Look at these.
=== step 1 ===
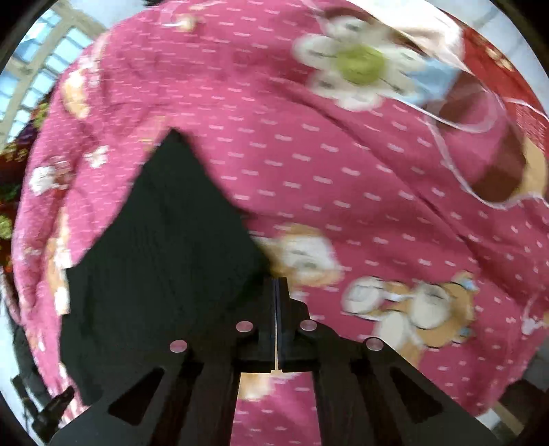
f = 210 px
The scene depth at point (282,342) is 7.1 cm.
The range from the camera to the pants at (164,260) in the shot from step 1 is 16.5 cm.
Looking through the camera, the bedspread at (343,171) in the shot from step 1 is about 12.3 cm away.
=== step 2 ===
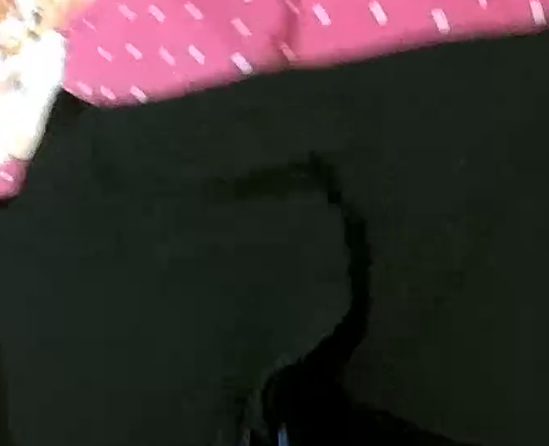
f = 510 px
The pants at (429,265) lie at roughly 12.0 cm from the camera.
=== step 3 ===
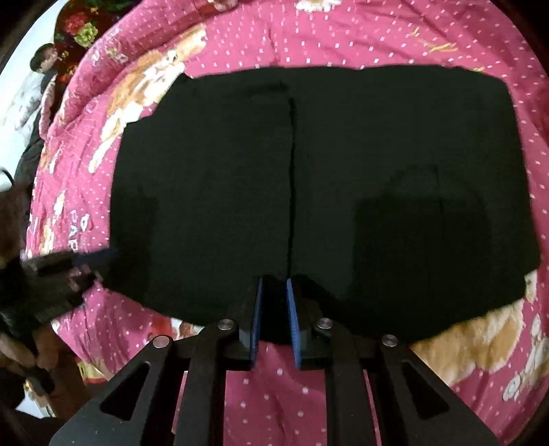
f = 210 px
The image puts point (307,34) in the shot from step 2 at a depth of 16.1 cm.
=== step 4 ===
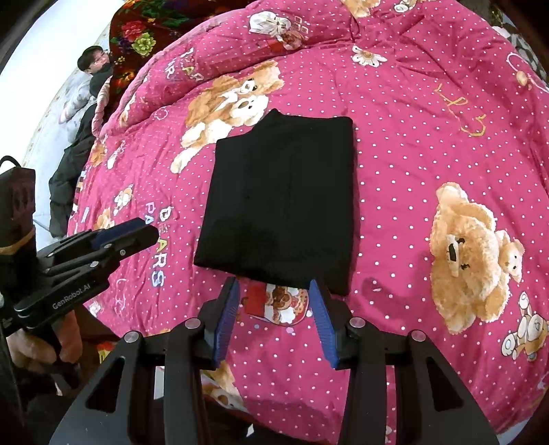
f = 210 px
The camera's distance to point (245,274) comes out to 24.6 cm.
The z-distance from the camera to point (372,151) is 21.3 cm.
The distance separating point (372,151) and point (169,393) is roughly 26.2 cm.
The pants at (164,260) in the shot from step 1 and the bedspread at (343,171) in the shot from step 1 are 15.7 cm apart.
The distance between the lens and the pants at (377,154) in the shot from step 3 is 10.6 cm.
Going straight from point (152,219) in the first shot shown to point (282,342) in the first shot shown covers 16.6 cm.
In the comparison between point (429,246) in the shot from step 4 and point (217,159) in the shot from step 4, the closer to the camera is point (429,246) in the shot from step 4.
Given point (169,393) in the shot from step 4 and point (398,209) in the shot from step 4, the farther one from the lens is point (398,209) in the shot from step 4.
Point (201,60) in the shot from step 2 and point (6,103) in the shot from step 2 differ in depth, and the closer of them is point (201,60) in the shot from step 2.
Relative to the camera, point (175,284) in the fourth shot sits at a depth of 29.1 cm.
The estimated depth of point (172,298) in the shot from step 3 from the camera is 14.5 cm.
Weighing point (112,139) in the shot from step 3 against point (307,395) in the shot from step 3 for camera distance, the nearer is point (307,395) in the shot from step 3.
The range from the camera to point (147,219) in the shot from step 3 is 16.0 cm.
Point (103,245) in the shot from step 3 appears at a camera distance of 19.9 cm.
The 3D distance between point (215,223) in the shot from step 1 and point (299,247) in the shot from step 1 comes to 6.6 cm.
